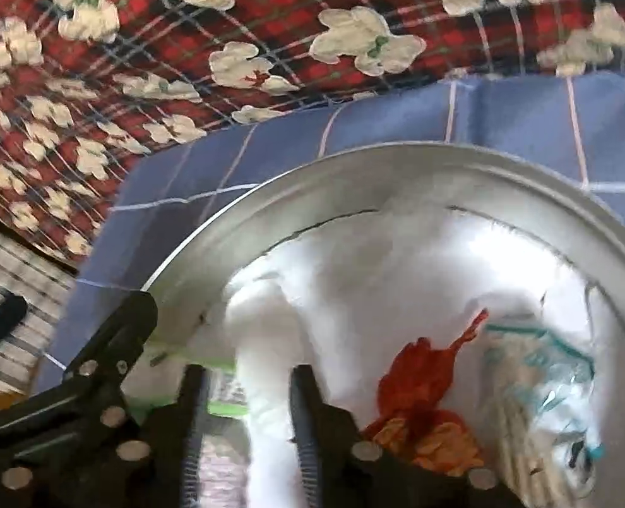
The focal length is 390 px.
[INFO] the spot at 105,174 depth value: 51.1 centimeters
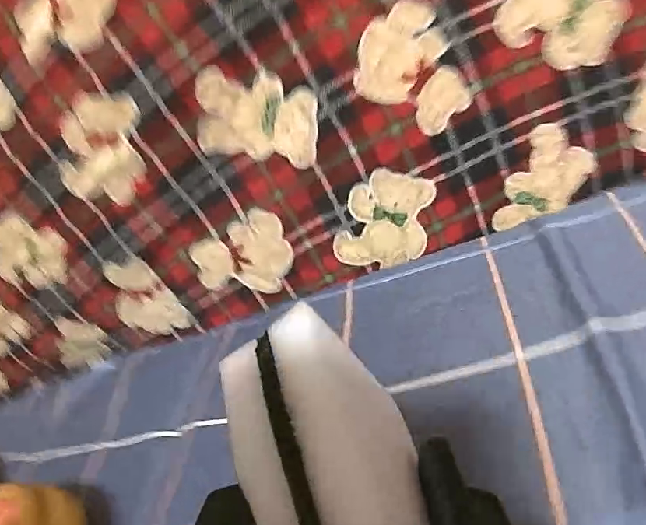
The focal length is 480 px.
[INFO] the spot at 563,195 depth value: 27.9 centimeters
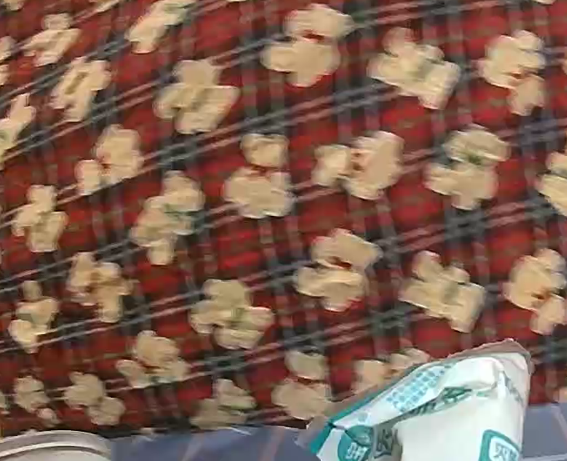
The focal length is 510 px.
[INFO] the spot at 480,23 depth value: 42.9 centimeters
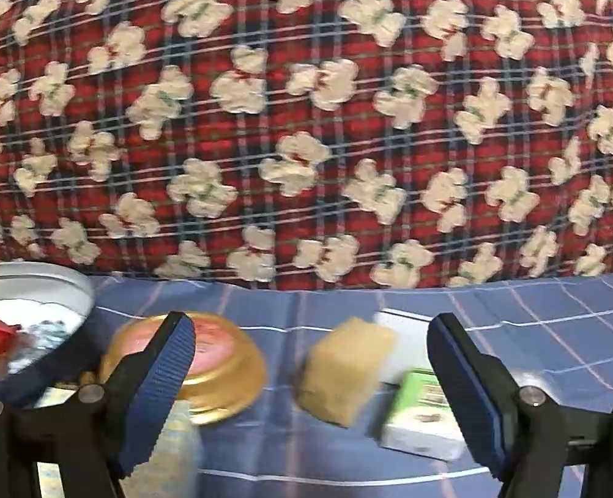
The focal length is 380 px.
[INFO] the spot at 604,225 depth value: 44.5 centimeters
